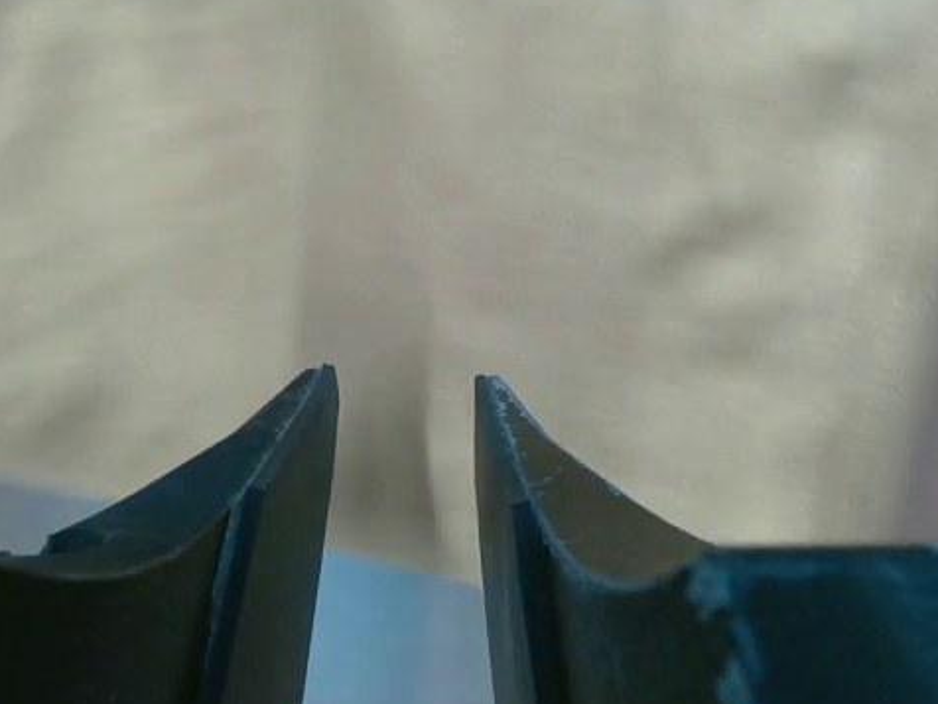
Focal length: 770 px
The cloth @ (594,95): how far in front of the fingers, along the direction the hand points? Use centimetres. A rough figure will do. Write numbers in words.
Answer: eight centimetres
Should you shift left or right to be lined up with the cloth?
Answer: right
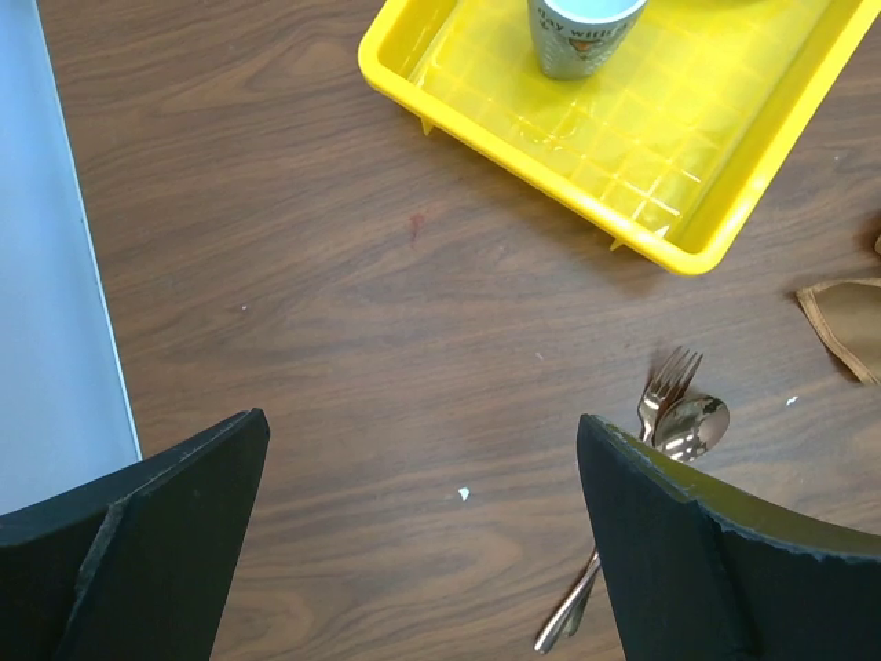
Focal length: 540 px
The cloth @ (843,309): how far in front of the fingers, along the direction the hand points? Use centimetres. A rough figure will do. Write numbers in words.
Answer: seventeen centimetres
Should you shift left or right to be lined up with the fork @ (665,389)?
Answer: right
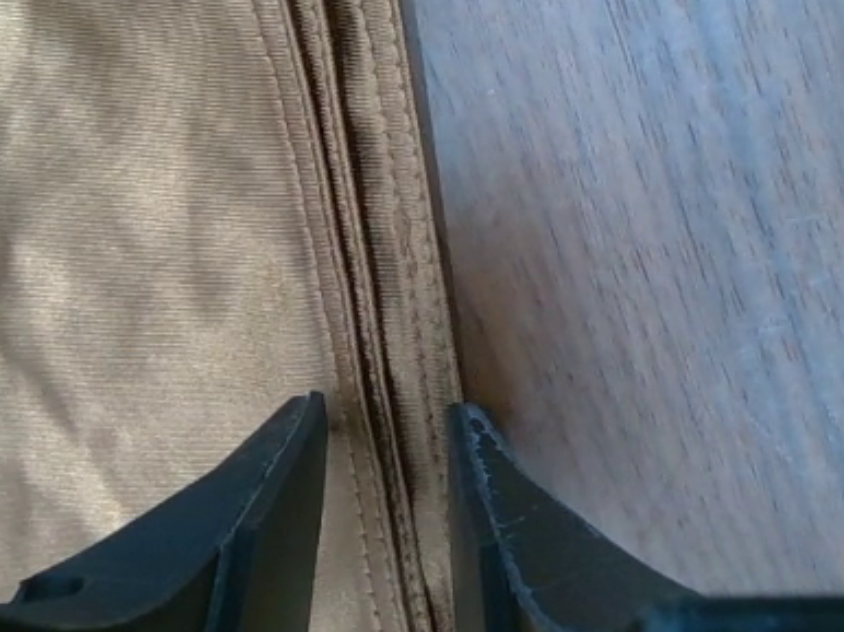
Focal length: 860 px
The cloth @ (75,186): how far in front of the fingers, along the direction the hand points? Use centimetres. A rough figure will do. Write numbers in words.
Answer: four centimetres
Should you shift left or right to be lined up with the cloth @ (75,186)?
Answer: left
